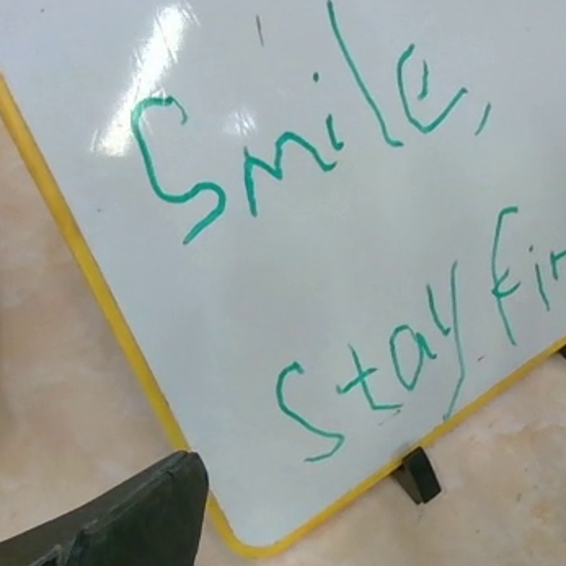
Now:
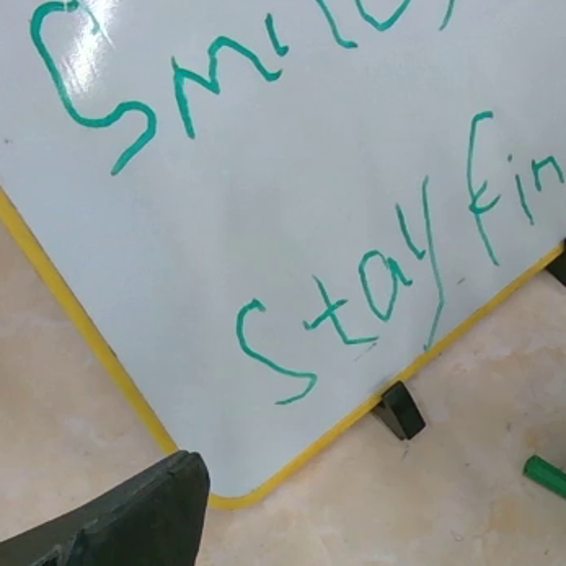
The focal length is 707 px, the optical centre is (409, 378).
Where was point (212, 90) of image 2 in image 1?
[276, 176]
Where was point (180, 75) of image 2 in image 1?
[250, 163]
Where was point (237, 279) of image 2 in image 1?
[280, 344]
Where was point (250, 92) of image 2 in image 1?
[308, 179]
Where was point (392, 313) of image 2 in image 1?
[416, 384]
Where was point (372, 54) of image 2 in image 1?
[416, 152]
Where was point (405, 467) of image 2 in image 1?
[419, 530]
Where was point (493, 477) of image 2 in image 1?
[502, 544]
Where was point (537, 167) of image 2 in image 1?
[555, 258]
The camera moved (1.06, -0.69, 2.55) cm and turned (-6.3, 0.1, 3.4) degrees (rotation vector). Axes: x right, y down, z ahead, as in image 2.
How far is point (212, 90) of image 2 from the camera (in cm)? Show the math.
Same point in image 1: (276, 176)
Lens distortion: small
Corrected for the turn = (276, 176) rotated by (6.3, -0.1, -3.4) degrees = (255, 98)
Disparity in x = 255 - 212 = 43 px
Pixels from centre = 255 - 409 = -154 px
Depth = (focal length * move right - pixels from centre * move ahead) / disparity = (707 * 1.06 - (-154) * 2.55) / 43 = (749.42 - (-392.7)) / 43 = 1142.12 / 43 = 26.6 cm
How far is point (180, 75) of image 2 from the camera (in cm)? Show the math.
Same point in image 1: (250, 163)
Lens distortion: small
Corrected for the turn = (250, 163) rotated by (6.3, -0.1, -3.4) degrees = (227, 85)
Disparity in x = 227 - 180 = 47 px
Pixels from centre = 227 - 409 = -182 px
Depth = (focal length * move right - pixels from centre * move ahead) / disparity = (707 * 1.06 - (-182) * 2.55) / 47 = (749.42 - (-464.1)) / 47 = 1213.52 / 47 = 25.8 cm
